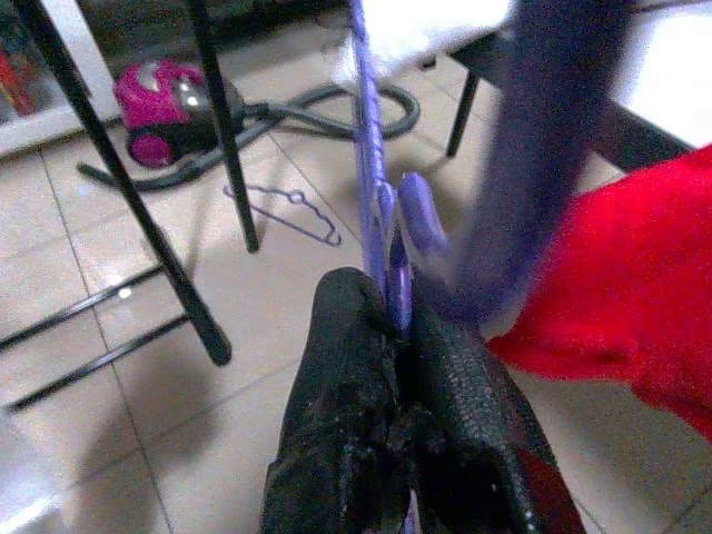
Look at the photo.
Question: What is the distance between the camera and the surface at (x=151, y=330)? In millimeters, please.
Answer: 830 millimeters

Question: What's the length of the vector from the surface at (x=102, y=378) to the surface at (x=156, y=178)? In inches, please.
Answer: 18.6 inches

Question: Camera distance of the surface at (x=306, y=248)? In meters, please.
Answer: 0.953 meters

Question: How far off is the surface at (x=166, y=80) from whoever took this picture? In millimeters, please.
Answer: 971 millimeters

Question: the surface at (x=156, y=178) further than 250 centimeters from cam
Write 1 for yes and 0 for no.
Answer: 0

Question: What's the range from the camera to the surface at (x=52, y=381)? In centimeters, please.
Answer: 78.5 centimeters

